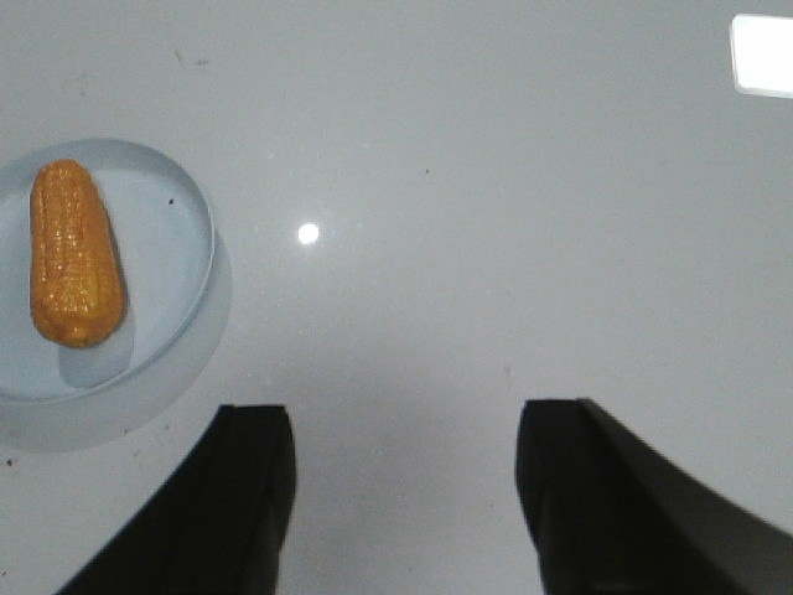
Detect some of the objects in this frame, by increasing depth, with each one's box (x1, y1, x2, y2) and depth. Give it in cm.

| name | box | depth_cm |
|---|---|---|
| orange corn cob | [30, 160, 125, 347] | 34.4 |
| light blue plate | [0, 139, 214, 404] | 41.5 |

